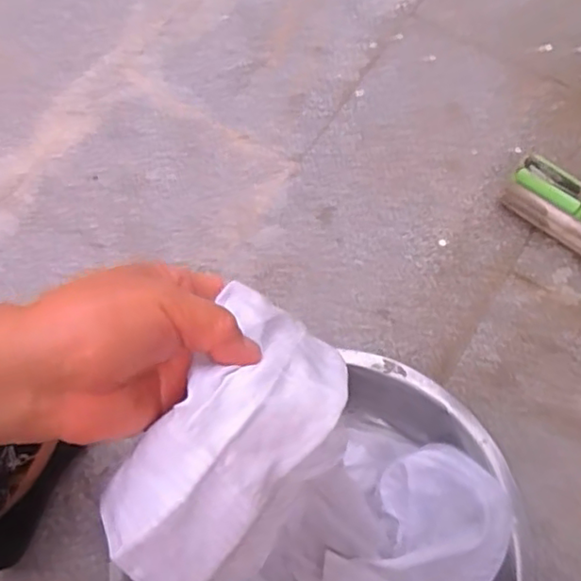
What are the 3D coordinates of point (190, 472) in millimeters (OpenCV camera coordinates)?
(-43, 79, 275)

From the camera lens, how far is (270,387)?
291mm

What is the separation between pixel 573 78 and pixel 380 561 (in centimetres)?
69.1

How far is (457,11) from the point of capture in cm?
93.0

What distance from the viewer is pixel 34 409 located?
246 mm

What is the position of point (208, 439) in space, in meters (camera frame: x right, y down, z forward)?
(-0.036, 0.065, 0.278)

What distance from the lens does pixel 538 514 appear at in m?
0.656

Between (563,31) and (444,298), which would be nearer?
(444,298)

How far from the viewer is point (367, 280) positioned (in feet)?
2.499

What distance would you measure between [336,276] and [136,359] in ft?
1.710

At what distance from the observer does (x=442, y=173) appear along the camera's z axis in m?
0.823

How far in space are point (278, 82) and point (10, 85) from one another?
38.6 cm

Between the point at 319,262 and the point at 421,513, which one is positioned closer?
the point at 421,513

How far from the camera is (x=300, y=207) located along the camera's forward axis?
2.643 ft

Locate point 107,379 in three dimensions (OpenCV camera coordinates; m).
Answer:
(-0.074, 0.036, 0.255)

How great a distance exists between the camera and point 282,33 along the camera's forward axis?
92.6 centimetres

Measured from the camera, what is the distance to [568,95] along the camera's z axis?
0.864 m

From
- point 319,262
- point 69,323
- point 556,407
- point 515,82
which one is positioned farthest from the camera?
point 515,82

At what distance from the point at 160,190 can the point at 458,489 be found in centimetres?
51.3

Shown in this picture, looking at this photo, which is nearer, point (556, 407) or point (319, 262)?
point (556, 407)

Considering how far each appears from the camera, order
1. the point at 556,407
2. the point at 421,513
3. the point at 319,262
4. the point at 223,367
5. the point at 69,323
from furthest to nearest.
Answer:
the point at 319,262 > the point at 556,407 > the point at 421,513 > the point at 223,367 > the point at 69,323

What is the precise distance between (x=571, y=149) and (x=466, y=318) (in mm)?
286

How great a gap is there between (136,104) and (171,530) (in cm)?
73.1
